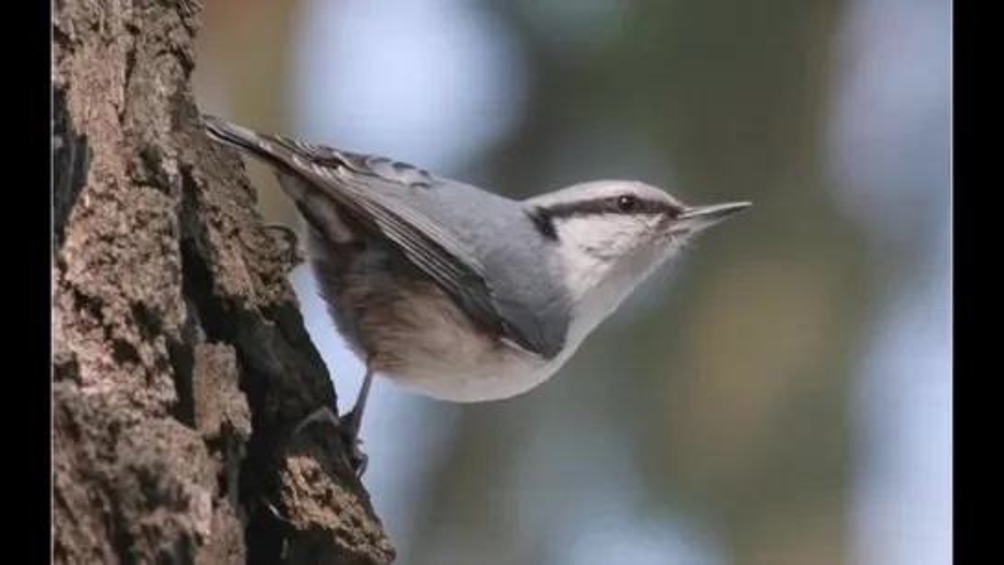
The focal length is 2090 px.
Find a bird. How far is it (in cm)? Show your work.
Position in the image: (463, 265)
Edges: (209, 137), (747, 207)
Size in pixels = sqrt((747 - 209)^2 + (207 - 137)^2) = 543 px
Physical size ≈ 12.8 cm
Distance = focal length * physical size / size in pixels = 2090 * 12.8 / 543 = 49.3 cm
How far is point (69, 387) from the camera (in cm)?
41.8
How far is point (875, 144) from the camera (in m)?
0.53
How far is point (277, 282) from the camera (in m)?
0.47
